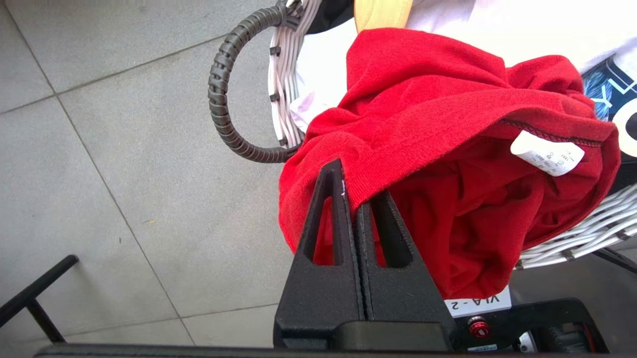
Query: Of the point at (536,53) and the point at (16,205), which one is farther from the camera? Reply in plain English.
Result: Of the point at (16,205) and the point at (536,53), the one sitting further away is the point at (16,205).
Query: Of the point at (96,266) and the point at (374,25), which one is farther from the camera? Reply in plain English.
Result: Of the point at (374,25) and the point at (96,266), the one sitting further away is the point at (96,266).
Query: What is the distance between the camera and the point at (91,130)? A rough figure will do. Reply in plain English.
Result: The z-distance from the camera to the point at (91,130) is 27 inches.
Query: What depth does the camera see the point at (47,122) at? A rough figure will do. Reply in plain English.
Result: The distance between the lens and the point at (47,122) is 27 inches.
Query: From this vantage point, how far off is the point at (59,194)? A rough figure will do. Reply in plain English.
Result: Seen from the camera, the point at (59,194) lies at a depth of 30 inches.
